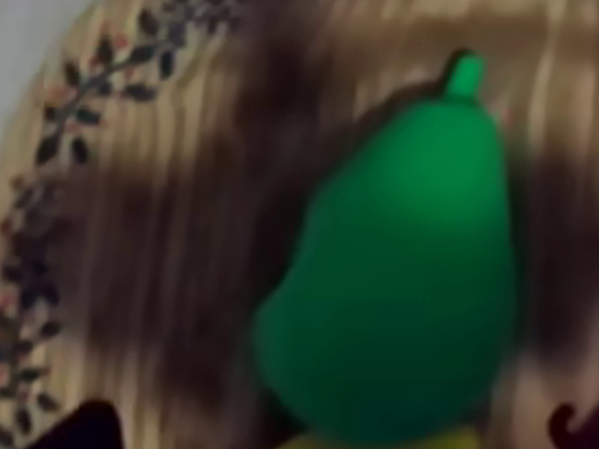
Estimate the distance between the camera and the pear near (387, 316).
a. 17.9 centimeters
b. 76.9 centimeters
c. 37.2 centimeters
a
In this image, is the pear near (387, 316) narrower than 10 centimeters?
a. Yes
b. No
a
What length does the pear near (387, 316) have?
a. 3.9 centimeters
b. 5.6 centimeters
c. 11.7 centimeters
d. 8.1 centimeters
d
